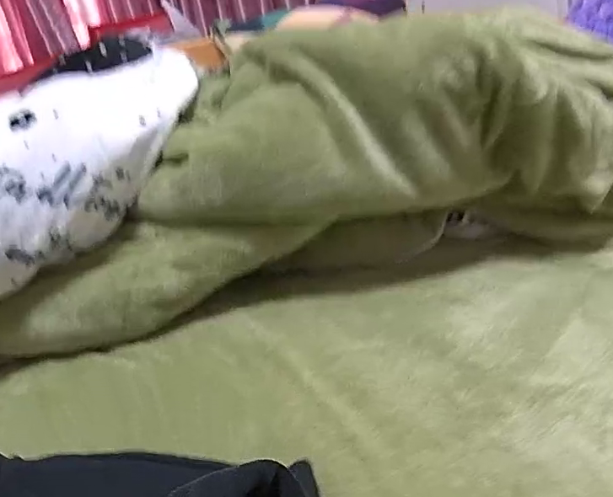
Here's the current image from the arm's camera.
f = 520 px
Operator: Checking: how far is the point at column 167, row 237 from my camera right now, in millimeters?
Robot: Looks like 447mm.
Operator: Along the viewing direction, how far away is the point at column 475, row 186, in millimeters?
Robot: 472mm, roughly.
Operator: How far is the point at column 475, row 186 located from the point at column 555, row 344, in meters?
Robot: I get 0.168m.
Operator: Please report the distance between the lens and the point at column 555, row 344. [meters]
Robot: I'd estimate 0.362m.
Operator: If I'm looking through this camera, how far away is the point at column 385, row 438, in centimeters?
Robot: I'd estimate 29.0cm.
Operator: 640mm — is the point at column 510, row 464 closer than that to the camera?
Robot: yes
